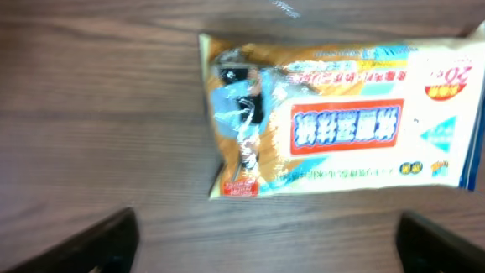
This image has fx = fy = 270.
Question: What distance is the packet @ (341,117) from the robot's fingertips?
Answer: Approximately 4.8 in.

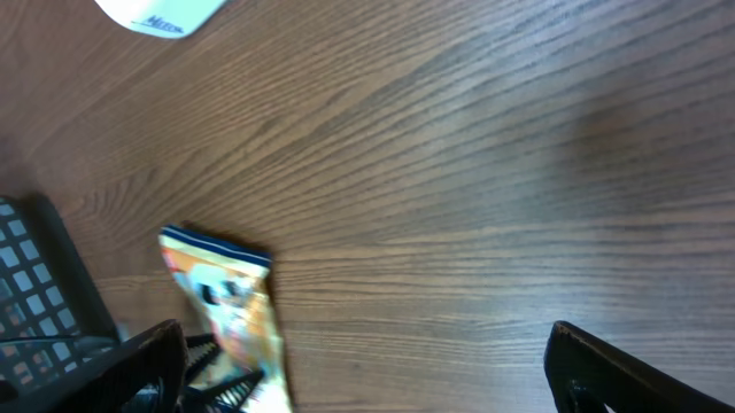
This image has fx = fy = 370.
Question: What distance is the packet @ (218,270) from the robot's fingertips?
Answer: Approximately 12.4 in.

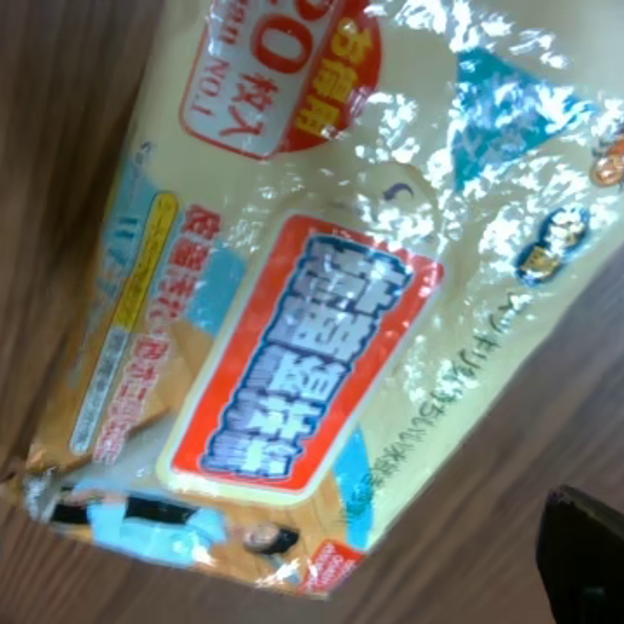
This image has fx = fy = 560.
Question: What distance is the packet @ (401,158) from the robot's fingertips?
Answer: Approximately 3.0 in.

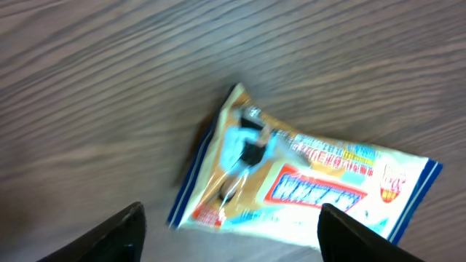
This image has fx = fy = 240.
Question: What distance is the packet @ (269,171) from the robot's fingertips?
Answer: Approximately 4.4 in.

